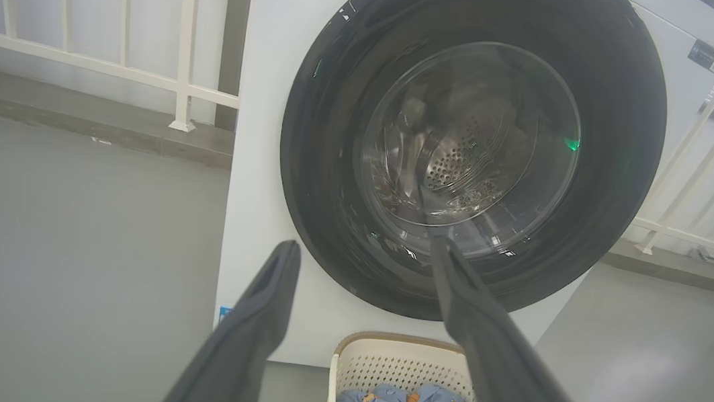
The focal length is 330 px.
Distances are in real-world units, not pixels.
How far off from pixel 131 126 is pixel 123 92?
0.614ft

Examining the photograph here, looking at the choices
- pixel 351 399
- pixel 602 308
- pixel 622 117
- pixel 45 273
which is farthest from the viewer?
pixel 602 308

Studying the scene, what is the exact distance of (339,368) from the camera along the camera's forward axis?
51.3cm

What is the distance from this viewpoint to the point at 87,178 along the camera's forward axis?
99.5cm

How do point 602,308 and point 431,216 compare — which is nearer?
point 431,216

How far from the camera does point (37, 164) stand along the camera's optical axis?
39.00 inches

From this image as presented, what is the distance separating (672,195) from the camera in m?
1.545

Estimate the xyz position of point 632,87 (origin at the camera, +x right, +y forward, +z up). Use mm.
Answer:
(323, 362, 134)

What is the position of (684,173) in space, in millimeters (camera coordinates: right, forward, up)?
(1630, 1492, 143)

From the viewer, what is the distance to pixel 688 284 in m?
1.553

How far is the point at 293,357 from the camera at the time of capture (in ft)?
1.942

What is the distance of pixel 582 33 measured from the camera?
34.3 centimetres

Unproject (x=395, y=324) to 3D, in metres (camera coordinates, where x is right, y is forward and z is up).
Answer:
(0.068, 0.567, -0.218)

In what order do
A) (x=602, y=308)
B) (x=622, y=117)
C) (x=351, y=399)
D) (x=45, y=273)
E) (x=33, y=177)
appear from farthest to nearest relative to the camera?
(x=602, y=308) > (x=33, y=177) > (x=45, y=273) > (x=351, y=399) > (x=622, y=117)

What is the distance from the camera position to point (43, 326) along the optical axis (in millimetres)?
563

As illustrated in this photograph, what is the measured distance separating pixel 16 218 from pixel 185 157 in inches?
20.93

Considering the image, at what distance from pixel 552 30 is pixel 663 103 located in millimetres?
169

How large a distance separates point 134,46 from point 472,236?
1380 millimetres

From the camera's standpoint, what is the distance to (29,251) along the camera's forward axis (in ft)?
2.290

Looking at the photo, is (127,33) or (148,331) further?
(127,33)

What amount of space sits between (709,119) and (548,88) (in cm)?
171.5

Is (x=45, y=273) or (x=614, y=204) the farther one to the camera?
(x=45, y=273)

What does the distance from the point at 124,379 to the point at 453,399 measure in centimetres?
54.8
